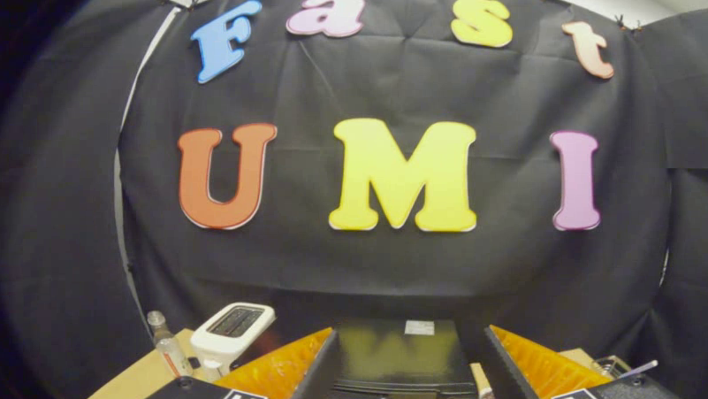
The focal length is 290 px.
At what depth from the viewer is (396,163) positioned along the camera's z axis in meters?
0.684

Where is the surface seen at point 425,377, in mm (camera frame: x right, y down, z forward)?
(81, 266, 294)

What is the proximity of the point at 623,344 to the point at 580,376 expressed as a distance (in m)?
1.029

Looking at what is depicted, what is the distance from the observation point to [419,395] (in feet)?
0.841

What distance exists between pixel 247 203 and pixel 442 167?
1.650 feet

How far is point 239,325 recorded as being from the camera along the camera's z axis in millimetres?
507

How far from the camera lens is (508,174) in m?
0.636

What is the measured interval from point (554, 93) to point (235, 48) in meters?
0.997

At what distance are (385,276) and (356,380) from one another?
1.239 feet

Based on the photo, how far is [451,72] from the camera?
2.203ft

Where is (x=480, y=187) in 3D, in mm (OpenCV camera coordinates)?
(306, -36, 648)

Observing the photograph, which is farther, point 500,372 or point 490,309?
point 490,309

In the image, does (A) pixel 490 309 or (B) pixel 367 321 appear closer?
(B) pixel 367 321

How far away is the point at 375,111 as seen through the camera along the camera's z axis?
697 mm

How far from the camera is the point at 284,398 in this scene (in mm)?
75

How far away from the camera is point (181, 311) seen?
2.289 ft
